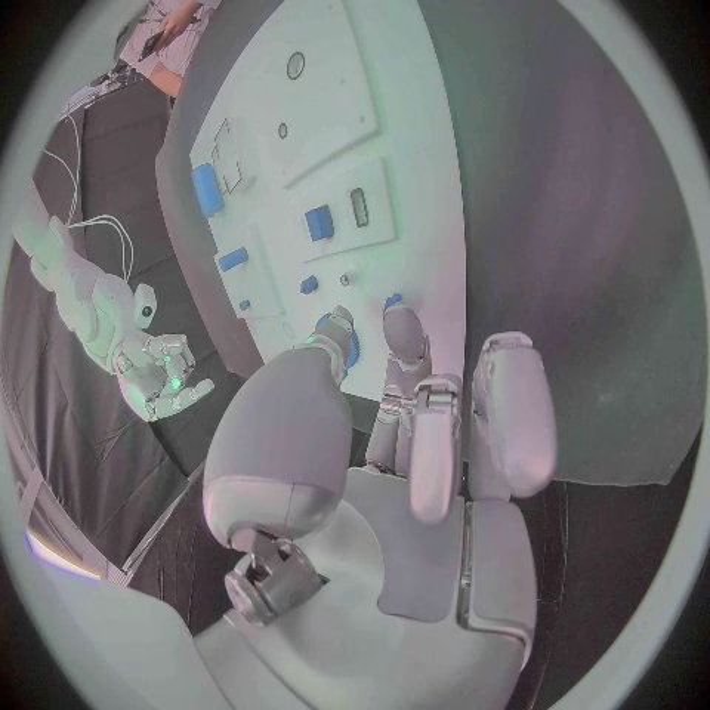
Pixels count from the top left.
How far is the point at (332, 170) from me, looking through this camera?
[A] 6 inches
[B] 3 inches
A
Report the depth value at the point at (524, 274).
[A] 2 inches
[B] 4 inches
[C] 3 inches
B
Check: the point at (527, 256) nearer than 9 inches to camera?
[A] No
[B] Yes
B
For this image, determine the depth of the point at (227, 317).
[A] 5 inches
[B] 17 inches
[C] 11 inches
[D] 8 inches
B
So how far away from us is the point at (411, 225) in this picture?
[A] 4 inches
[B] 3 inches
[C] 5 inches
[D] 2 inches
C
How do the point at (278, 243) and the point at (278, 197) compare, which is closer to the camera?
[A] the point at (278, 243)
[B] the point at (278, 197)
B
